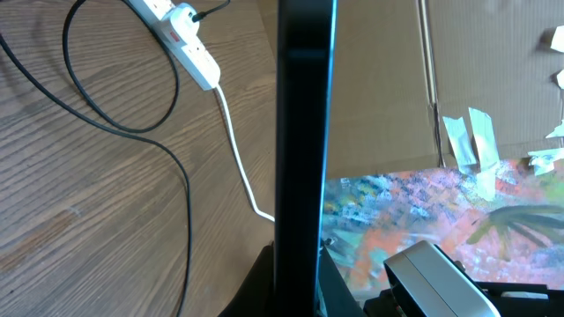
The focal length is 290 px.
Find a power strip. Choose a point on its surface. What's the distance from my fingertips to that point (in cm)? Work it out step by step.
Where the fingertips would meet: pixel (279, 260), depth ≈ 9.5 cm
Power strip: pixel (167, 17), depth ≈ 44.2 cm
Ahead = object depth - fingertip depth = 44.2 - 9.5 = 34.7 cm
Right of the fingertips ≈ -17.8 cm
Down from the fingertips ≈ -25.4 cm
Straight-line distance = sqrt(ahead^2 + right^2 + down^2) = sqrt(34.7^2 + (-17.8)^2 + (-25.4)^2) = 46.5 cm
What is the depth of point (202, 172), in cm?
52.6
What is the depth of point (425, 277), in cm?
12.1
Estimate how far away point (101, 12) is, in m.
0.383
